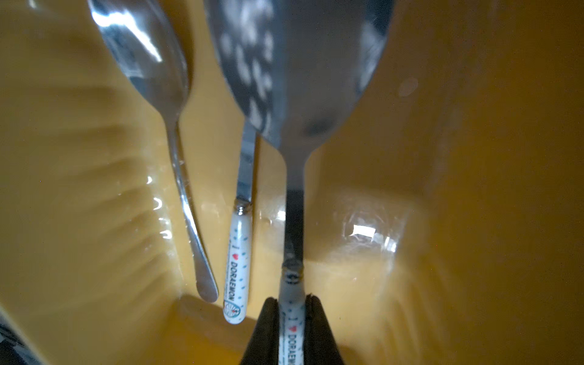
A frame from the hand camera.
Pixel column 63, row 347 lies at roughly 3.6 in from the camera.
Pixel column 260, row 304 lies at roughly 5.4 in from the camera.
Pixel column 136, row 95 lies at roughly 3.7 in from the camera.
Pixel column 463, row 294 lies at roughly 2.6 in from the camera.
Pixel column 155, row 337 lies at roughly 5.5 in from the camera.
Pixel column 250, row 302 lies at roughly 5.5 in from the camera.
The actual distance between pixel column 63, row 347 and pixel column 360, row 169 is close to 6.0 in.
Pixel column 260, row 304 and pixel column 155, row 337 are 3.0 in apart.
